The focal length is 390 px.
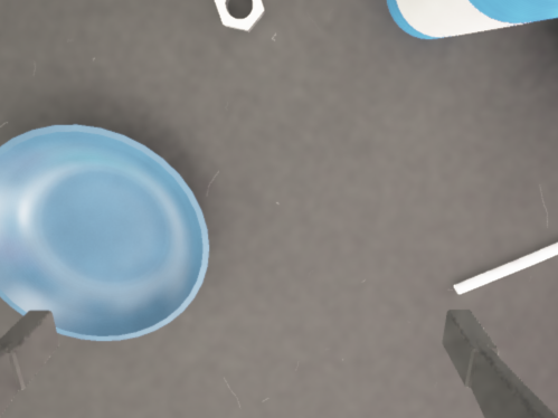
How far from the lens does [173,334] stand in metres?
0.24

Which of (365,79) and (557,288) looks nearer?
(365,79)

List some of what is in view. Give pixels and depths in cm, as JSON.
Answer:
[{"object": "bowl", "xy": [87, 231], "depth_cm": 21.4}]

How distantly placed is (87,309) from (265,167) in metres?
0.13

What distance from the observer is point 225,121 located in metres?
0.20

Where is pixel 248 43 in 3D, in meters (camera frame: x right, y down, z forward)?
(-0.015, -0.080, 0.183)

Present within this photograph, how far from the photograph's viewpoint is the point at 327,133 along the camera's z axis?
0.650ft

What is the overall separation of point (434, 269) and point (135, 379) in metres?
0.20

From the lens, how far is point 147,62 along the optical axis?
186mm

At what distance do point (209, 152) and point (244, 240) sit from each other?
0.05 metres

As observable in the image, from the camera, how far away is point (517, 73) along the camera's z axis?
0.19 meters

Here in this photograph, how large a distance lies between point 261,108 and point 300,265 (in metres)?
0.09

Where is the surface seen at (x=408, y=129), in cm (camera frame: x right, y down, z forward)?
(6.8, -4.2, 19.7)

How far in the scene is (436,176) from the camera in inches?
8.10

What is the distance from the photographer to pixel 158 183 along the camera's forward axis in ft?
0.66

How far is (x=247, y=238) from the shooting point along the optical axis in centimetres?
21.9
